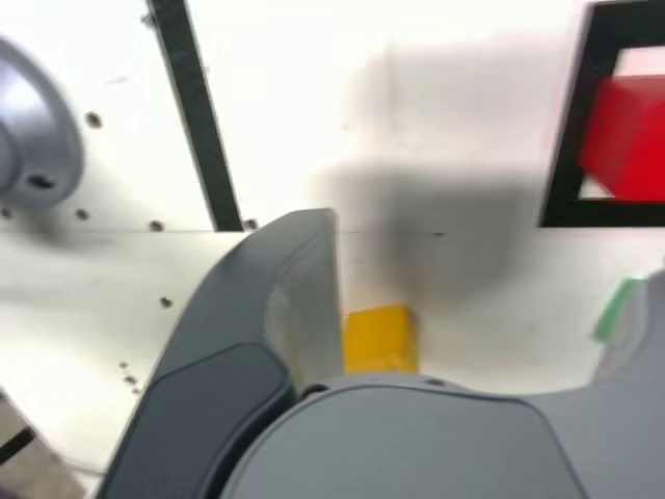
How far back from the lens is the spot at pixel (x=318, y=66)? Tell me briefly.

It's about 192 millimeters away.

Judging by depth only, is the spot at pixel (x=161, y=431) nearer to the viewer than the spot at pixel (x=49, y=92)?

yes

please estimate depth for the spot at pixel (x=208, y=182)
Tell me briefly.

Depth: 236 millimeters.

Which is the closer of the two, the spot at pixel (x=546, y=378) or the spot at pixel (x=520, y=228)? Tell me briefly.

That would be the spot at pixel (x=520, y=228).

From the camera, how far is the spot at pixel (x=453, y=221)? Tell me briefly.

228 millimeters.

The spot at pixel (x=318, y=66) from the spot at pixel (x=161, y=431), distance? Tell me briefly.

Estimated: 174 millimeters.

